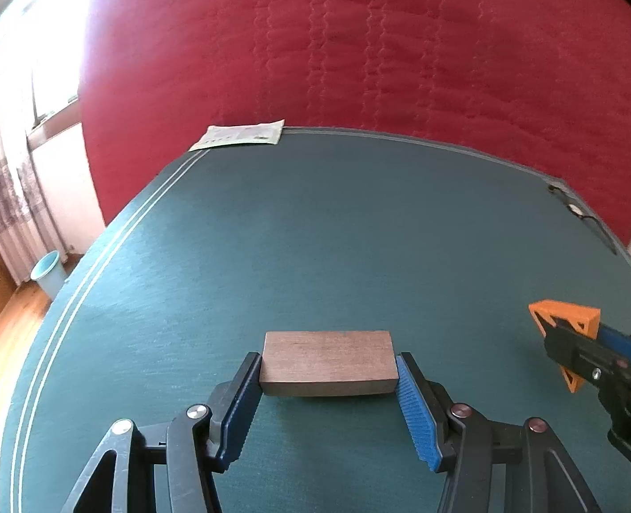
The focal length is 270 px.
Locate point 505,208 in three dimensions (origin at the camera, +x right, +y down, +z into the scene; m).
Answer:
(0.230, -0.066, 0.274)

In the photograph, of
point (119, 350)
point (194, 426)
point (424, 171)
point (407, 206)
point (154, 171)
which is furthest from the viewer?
point (154, 171)

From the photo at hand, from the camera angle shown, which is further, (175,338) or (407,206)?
(407,206)

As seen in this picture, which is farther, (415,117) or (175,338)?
(415,117)

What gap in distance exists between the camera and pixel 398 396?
0.103 meters

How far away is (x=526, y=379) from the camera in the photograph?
0.383 ft

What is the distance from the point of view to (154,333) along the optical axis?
0.475ft

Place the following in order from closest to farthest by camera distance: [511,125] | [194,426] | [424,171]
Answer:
1. [194,426]
2. [424,171]
3. [511,125]

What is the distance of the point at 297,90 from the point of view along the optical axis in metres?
0.435

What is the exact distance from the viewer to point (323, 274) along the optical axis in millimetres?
183

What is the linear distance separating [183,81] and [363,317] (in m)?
0.561

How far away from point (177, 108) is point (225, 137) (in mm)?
187

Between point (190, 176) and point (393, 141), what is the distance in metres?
0.314

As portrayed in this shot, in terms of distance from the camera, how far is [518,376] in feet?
0.392

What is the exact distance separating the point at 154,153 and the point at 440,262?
2.023 feet

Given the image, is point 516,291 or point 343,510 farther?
point 516,291

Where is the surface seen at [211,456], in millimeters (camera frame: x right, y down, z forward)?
(-30, 53, 56)

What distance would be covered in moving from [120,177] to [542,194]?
0.915 meters

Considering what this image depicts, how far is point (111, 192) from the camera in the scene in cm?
58.7

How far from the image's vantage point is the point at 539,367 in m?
0.122

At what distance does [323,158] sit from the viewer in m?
0.339

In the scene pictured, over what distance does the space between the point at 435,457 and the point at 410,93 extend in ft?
1.727

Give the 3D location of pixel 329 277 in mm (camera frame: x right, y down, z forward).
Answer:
(9, 14, 181)
